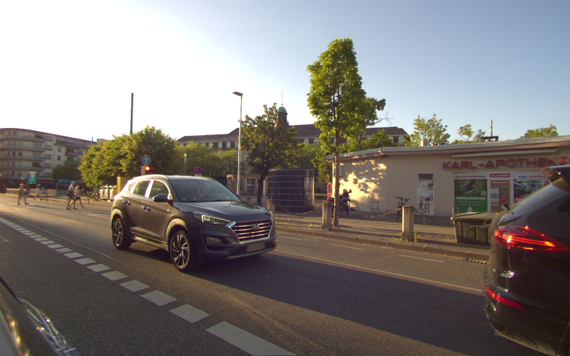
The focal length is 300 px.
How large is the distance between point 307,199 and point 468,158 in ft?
30.3

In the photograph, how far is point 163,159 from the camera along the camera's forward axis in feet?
94.8

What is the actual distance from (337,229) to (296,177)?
7326 mm

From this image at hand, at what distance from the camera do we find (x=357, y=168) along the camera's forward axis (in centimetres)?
2055

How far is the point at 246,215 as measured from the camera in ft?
16.1

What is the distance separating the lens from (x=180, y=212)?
192 inches

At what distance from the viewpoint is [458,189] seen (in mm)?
16753

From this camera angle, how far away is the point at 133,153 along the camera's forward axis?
91.3 feet

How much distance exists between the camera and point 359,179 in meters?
20.3

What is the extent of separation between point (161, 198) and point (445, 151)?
16211 millimetres

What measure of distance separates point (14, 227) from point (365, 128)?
1330 cm

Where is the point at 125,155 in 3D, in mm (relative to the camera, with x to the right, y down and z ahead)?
(-15473, -2140, 29514)

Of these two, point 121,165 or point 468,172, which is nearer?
point 468,172

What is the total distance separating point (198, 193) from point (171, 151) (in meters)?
25.2

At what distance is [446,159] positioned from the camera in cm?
1703

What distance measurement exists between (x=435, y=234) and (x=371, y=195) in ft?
31.5

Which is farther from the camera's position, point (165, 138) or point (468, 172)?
point (165, 138)

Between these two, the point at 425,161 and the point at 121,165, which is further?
the point at 121,165

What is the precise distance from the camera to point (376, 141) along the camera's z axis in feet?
95.0

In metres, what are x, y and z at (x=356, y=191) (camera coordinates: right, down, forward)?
(5.25, 0.96, 20.60)

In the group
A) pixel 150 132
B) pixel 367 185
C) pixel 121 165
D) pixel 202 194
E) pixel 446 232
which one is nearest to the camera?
pixel 202 194

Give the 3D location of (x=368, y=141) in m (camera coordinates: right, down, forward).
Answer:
(8.83, -3.44, 29.58)

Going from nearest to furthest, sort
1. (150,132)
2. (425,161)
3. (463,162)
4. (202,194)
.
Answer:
(202,194), (463,162), (425,161), (150,132)
